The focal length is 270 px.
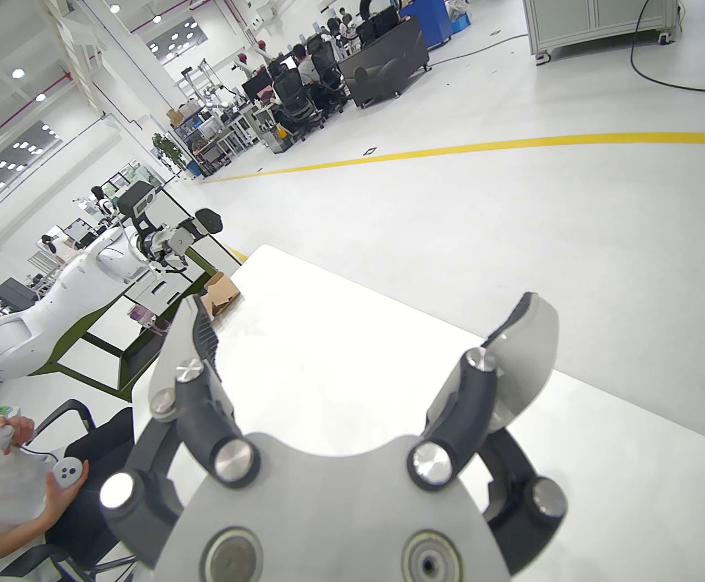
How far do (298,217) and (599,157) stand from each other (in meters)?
2.093

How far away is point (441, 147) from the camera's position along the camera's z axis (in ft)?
6.711

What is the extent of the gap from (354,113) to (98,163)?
17.601 feet

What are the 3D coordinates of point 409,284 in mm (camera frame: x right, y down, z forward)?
(319, 38, 1304)

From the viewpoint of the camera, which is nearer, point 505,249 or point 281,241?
point 505,249

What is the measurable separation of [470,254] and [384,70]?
2924 millimetres

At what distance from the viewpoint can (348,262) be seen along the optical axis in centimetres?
165.5

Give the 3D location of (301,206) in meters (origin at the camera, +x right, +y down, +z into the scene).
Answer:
(-0.431, -0.679, 2.541)

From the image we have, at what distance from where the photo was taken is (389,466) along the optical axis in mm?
58

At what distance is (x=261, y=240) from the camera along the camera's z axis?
8.089 ft

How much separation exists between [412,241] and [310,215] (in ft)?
3.719

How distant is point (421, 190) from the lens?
178.5 cm

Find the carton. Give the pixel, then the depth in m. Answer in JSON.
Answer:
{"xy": [220, 292], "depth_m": 0.745}

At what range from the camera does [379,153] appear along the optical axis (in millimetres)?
2520

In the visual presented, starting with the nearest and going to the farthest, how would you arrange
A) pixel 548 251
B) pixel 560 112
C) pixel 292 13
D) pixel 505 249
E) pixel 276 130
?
pixel 548 251
pixel 505 249
pixel 560 112
pixel 276 130
pixel 292 13

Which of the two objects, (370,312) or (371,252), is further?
(371,252)

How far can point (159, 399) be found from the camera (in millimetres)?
75

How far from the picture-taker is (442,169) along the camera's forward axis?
1.832 meters
